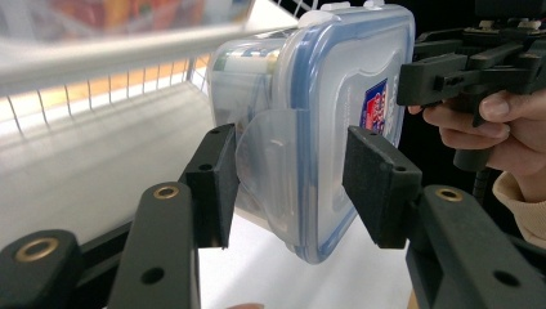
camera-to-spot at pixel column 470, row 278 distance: 50 mm.
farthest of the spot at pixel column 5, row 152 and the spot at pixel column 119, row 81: The spot at pixel column 119, row 81.
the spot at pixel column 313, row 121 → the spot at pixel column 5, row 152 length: 340 mm.
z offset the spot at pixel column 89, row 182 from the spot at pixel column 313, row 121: 194 mm.
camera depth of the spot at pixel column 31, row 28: 125 mm.
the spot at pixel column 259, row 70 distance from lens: 110 mm.
